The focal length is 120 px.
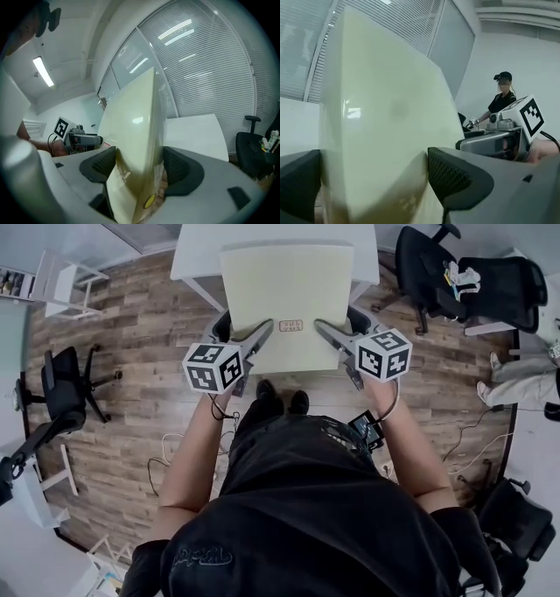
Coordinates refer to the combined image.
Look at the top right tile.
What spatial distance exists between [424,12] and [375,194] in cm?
146.1

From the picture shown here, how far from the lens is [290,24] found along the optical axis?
333 mm

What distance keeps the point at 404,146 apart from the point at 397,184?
0.031m

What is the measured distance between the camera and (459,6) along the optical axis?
141.9 cm

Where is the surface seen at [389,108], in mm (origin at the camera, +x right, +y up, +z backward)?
(-24, 2, -101)

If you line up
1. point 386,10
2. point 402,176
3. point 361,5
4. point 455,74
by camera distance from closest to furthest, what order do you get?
point 402,176, point 361,5, point 386,10, point 455,74

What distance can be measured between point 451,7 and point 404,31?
0.889 meters

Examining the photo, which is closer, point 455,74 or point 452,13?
point 452,13

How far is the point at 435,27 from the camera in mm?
1249

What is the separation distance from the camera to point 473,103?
2.144 metres

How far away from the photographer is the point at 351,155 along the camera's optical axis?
66mm

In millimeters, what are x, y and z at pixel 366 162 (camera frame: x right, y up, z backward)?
(-32, -34, -73)

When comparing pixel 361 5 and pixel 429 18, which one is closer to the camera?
pixel 361 5

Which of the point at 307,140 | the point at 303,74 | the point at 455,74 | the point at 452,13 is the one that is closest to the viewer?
the point at 307,140

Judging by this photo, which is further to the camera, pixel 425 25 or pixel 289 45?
pixel 425 25

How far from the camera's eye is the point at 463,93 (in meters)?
2.199

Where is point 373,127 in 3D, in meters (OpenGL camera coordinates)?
(-0.033, -0.012, -0.084)

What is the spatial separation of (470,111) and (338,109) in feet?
7.483

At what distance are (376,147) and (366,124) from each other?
0.018m

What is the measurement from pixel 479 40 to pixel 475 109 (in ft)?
4.061

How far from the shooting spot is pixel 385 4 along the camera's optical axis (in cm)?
74.5

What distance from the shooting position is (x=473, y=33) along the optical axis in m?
1.945

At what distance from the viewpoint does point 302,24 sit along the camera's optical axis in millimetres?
393
